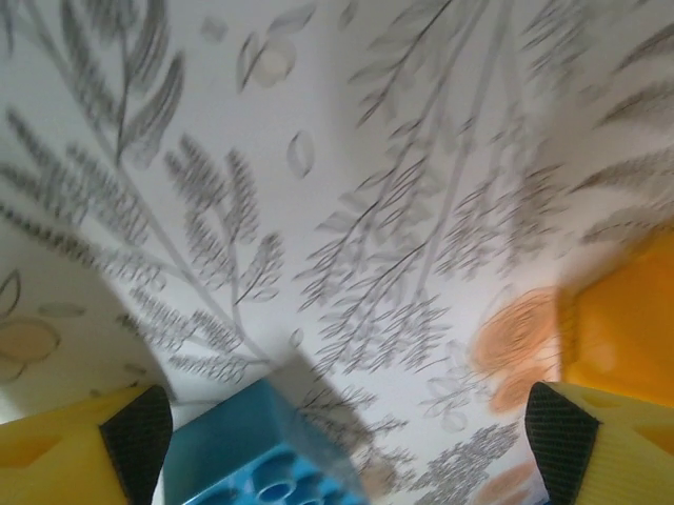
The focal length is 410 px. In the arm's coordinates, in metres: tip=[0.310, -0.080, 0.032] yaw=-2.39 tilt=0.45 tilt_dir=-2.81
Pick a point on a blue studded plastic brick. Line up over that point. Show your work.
Blue studded plastic brick: at (258, 458)
Spot straight below the gripper: (319, 348)
Offset right in the picture ≈ -0.022 m
Offset up in the picture ≈ -0.009 m
Picture right, in the arm's axes = (cos(yaw), sin(yaw)) = (cos(-2.39), sin(-2.39)) = (-0.731, -0.683)
Picture up, in the arm's axes = (-sin(yaw), cos(yaw)) = (0.683, -0.731)
Move = offset right × picture right + offset up × picture up = -0.022 × (-0.731, -0.683) + (-0.009) × (0.683, -0.731) = (0.010, 0.022) m
New position = tip + move = (0.310, -0.080) + (0.010, 0.022) = (0.320, -0.058) m
Distance to move = √(0.010² + 0.022²) = 0.024 m
Lined up to begin with (within 0.02 m)? 0.024 ≥ 0.02, so no
